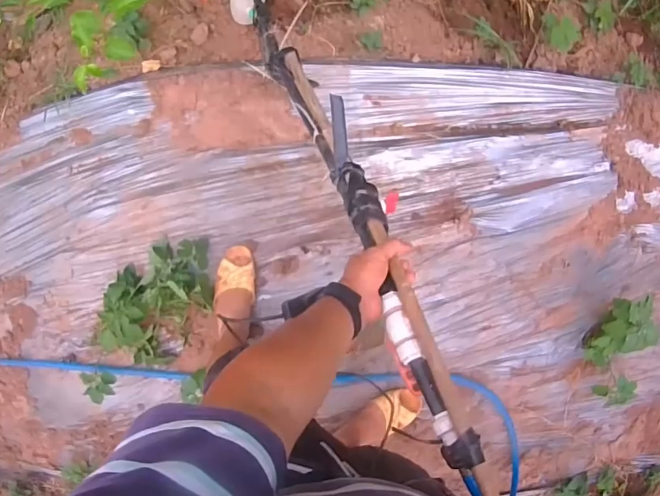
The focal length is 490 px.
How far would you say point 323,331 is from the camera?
19.84 inches

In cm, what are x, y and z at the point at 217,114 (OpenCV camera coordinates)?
(-29.3, -34.9, 122.2)

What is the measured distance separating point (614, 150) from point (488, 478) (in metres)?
1.14

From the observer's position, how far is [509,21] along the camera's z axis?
4.046ft

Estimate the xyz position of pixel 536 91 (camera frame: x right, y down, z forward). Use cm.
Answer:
(57.3, -43.4, 122.4)

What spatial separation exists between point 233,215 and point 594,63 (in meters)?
1.13

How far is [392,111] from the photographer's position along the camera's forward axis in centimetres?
122.5

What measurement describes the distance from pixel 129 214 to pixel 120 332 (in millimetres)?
313

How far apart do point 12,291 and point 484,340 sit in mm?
1340

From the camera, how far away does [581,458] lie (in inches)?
46.66

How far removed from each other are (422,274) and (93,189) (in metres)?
0.90

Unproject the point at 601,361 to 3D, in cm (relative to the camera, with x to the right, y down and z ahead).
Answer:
(73.4, 30.2, 115.0)

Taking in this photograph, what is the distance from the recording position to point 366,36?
117.0 centimetres

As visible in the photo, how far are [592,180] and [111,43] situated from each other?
4.108 feet

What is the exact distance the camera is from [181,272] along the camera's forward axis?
1.15m

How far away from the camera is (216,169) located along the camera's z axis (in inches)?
47.66

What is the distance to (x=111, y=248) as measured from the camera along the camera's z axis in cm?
120.3

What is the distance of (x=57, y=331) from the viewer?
119.7 centimetres
